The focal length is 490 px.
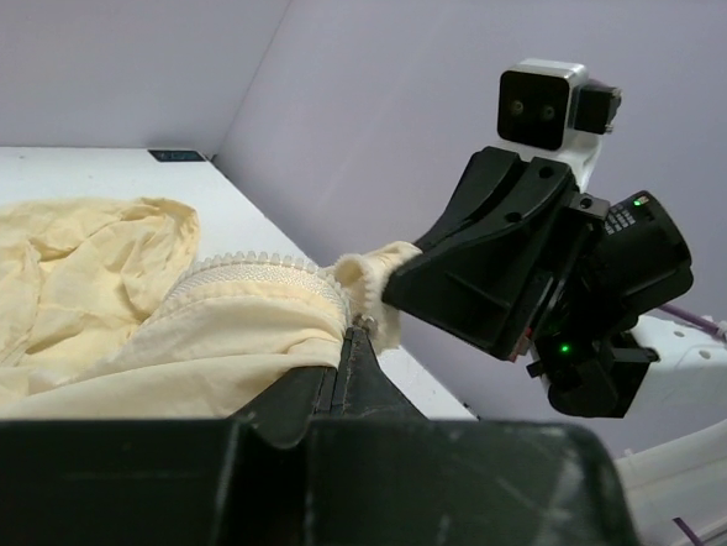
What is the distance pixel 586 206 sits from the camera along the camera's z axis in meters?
0.253

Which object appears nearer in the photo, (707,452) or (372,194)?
(707,452)

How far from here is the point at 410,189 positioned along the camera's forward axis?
0.798 m

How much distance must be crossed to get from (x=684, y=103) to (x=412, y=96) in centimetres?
36.7

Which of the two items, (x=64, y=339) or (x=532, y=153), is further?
(x=64, y=339)

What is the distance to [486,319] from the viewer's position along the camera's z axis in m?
0.240

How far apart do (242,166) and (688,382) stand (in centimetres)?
81.4

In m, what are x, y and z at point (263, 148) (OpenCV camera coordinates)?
(-0.188, -0.233, 0.914)

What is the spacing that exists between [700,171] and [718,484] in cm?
38.3

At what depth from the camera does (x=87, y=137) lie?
28.23 inches

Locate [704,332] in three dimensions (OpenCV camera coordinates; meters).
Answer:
(0.252, 0.044, 0.355)

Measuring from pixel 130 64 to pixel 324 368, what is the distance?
734 millimetres

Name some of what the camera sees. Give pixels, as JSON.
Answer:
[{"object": "zipper teeth", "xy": [263, 258]}]

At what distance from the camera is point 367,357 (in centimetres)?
11.5

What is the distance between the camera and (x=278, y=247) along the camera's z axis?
0.815m

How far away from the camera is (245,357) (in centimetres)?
11.4

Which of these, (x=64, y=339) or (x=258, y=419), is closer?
(x=258, y=419)

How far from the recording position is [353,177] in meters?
0.841
